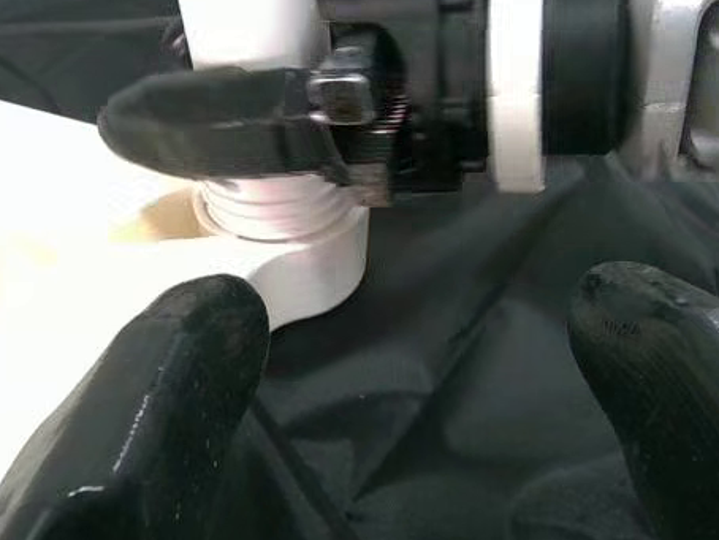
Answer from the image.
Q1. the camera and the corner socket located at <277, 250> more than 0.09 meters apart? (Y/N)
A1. Y

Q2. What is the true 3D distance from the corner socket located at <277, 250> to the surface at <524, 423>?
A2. Roughly 0.087 meters

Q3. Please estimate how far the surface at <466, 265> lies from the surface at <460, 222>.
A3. Roughly 0.019 meters

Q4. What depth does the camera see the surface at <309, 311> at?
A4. Roughly 0.206 meters

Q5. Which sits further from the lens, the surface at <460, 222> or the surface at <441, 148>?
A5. The surface at <460, 222>

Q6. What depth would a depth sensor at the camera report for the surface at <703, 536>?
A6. Roughly 0.065 meters

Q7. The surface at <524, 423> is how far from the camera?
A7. Roughly 0.187 meters

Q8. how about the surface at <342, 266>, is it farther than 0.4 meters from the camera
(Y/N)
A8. N

